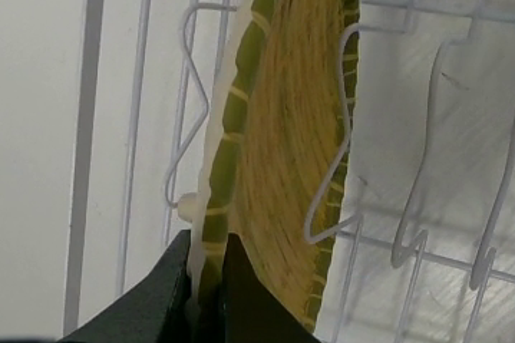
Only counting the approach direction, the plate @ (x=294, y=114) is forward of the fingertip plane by 6cm.
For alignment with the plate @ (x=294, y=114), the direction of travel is right.
